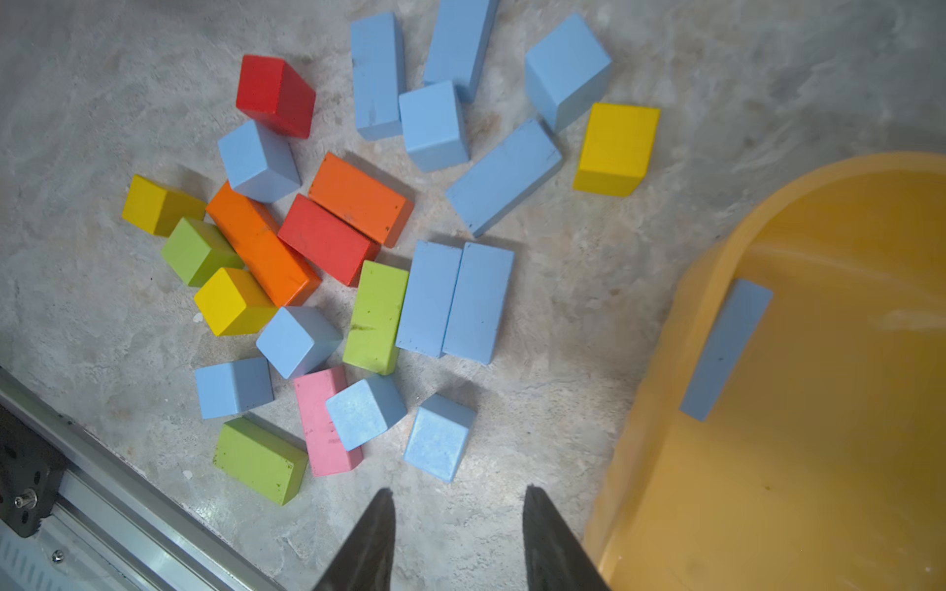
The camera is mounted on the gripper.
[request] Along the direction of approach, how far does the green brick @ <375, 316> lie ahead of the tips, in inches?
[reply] ~4.6 inches
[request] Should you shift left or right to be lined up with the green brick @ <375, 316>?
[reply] Left
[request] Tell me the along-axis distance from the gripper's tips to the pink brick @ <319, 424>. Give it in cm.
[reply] ~9.5 centimeters
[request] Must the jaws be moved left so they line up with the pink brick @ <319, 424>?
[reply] Yes
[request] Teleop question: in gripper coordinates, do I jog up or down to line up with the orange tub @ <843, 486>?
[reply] Down
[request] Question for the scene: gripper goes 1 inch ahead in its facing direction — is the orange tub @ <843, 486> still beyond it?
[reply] Yes
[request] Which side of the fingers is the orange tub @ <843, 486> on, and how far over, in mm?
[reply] Right 183 millimeters
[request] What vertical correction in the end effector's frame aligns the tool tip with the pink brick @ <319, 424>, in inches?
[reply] Down 2.6 inches
